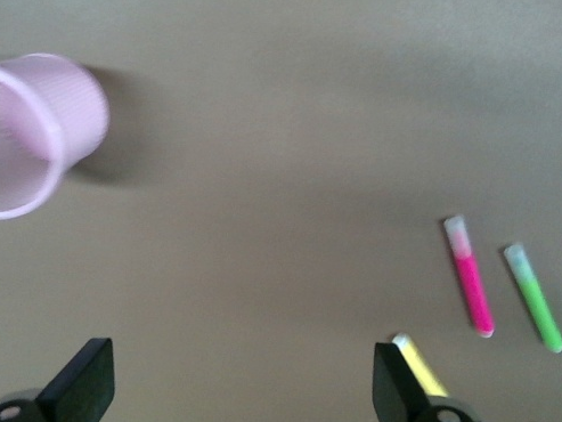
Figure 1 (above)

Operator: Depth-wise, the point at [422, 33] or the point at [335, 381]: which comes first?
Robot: the point at [422, 33]
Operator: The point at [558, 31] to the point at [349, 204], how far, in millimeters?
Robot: 197 mm
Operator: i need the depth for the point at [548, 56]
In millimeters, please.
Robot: 326 mm
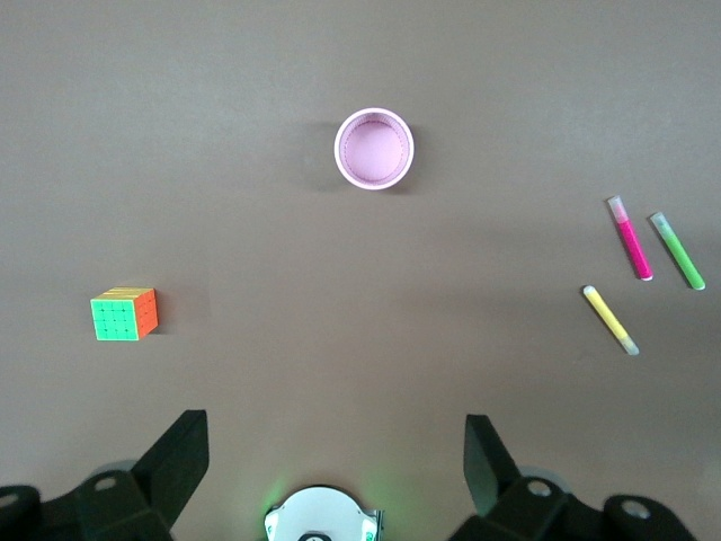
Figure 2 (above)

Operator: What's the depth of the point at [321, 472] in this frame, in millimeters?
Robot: 715 mm
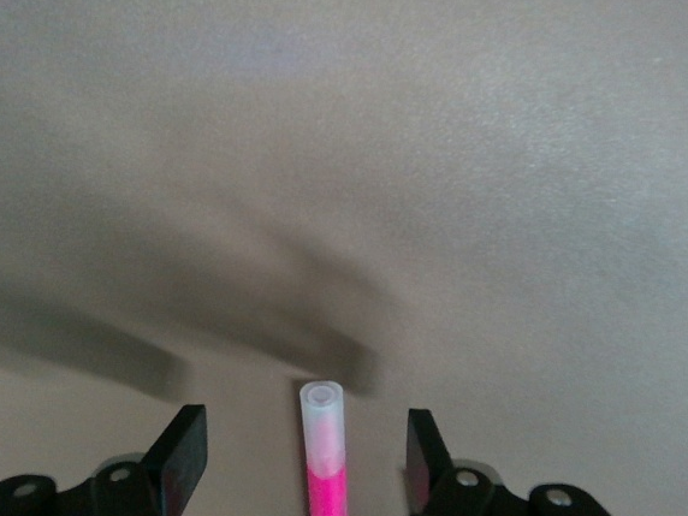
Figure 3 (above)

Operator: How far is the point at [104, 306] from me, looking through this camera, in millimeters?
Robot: 147 mm
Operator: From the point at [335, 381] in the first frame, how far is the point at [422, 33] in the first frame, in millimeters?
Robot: 330 mm
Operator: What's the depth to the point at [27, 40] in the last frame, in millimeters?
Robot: 115 mm
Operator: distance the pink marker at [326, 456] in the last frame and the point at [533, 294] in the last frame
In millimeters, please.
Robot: 95 mm
